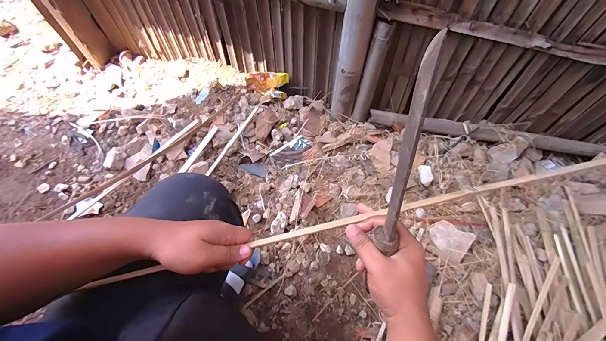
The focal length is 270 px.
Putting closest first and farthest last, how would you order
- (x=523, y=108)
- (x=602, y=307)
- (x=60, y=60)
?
(x=602, y=307) < (x=523, y=108) < (x=60, y=60)

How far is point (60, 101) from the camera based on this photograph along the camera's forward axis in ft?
3.382

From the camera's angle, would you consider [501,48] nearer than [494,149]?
Yes

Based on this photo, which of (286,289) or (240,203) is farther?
(240,203)

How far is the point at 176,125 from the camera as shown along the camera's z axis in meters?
0.898

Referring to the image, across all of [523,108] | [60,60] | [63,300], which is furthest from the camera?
[60,60]

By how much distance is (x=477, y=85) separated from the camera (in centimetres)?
80.0

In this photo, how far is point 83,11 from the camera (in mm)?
935

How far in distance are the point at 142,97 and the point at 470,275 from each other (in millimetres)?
1204

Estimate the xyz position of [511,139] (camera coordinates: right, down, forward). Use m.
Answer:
(0.654, -0.097, 0.853)

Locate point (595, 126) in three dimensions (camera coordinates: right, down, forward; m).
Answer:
(0.913, -0.138, 0.848)

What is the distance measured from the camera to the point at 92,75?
108.0 cm

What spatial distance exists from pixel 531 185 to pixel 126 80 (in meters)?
1.460

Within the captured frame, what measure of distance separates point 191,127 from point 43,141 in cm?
54.4

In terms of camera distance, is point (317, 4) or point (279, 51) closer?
point (317, 4)

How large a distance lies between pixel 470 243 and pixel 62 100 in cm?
148.1

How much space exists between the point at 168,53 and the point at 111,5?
0.693ft

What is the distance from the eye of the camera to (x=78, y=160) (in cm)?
91.8

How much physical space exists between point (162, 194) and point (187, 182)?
41 millimetres

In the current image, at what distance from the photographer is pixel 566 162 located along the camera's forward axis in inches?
36.22

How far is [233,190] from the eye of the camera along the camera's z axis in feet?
2.864

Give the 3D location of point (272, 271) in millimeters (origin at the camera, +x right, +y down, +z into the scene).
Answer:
(-86, 280, 759)

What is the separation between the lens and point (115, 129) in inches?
37.21
